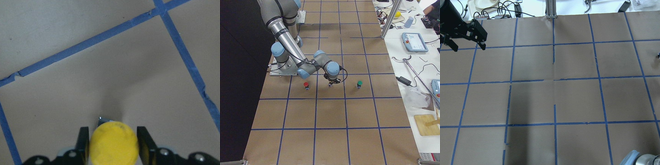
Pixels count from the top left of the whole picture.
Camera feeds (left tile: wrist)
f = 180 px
Where's the cap seen at column 113, row 143 relative to you, gripper frame, all three ways?
Answer: right: 0.0 cm, down: 0.1 cm and back: 0.9 cm
